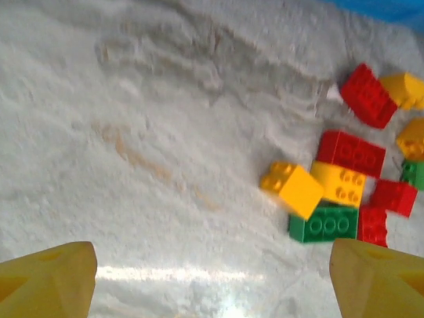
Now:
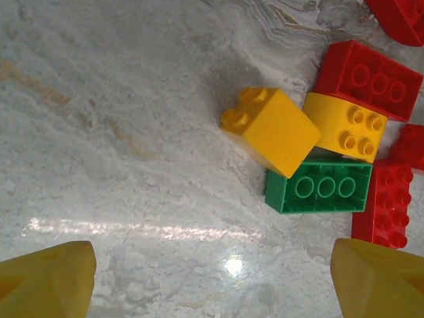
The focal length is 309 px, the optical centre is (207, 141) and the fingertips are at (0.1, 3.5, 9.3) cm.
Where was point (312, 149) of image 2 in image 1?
[319, 200]
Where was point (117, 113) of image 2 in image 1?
[198, 181]
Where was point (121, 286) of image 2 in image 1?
[197, 299]
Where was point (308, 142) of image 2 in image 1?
[317, 196]
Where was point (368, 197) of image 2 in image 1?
[358, 231]
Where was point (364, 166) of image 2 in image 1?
[353, 209]
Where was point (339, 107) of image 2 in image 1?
[334, 171]
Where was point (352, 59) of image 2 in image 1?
[340, 141]
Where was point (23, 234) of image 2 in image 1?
[140, 263]
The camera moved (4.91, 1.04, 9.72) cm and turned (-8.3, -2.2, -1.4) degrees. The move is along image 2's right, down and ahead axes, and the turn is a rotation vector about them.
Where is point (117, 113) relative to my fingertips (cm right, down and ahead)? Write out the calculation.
Same point in image 1: (198, 181)
Lens distortion: small
Corrected for the turn = (198, 181) rotated by (8.3, 2.2, 1.4) degrees = (209, 136)
Shift in x = 209 − 117 = 92 px
Pixels from centre = 209 − 207 = 2 px
Depth = (focal length × move right − pixels from centre × move ahead) ÷ shift = (309 × 4.91 − 2 × 9.72) ÷ 92 = (1517.19 − 19.44) ÷ 92 = 1497.75 ÷ 92 = 16.3 cm
Right of the camera = (x − centre x) × depth ÷ focal length = (117 − 207) × 16.3 ÷ 309 = -4.7 cm
Down from the camera = (y − centre y) × depth ÷ focal length = (113 − 141) × 16.3 ÷ 309 = -1.5 cm
From the fingertips = (right, down, depth) − fingertips = (-4.7, -1.5, 16.3) − (0.1, 3.5, 9.3) = (-4.8, -5.0, 7.0) cm
Between the fingers? no
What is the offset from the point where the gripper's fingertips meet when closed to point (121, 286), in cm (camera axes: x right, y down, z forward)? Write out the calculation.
Same point in image 1: (197, 299)
Lens distortion: small
Corrected for the turn = (197, 299) rotated by (8.3, 2.2, 1.4) degrees = (206, 246)
Shift in x = 206 − 121 = 85 px
Pixels from centre = 206 − 207 = -1 px
Depth = (focal length × move right − pixels from centre × move ahead) ÷ shift = (309 × 4.91 − (-1) × 9.72) ÷ 85 = (1517.19 − (-9.72)) ÷ 85 = 1526.91 ÷ 85 = 18.0 cm
Right of the camera = (x − centre x) × depth ÷ focal length = (121 − 207) × 18.0 ÷ 309 = -5.0 cm
Down from the camera = (y − centre y) × depth ÷ focal length = (286 − 141) × 18.0 ÷ 309 = 8.4 cm
From the fingertips = (right, down, depth) − fingertips = (-5.0, 8.4, 18.0) − (0.1, 3.5, 9.3) = (-5.1, 4.9, 8.7) cm
Between the fingers? no
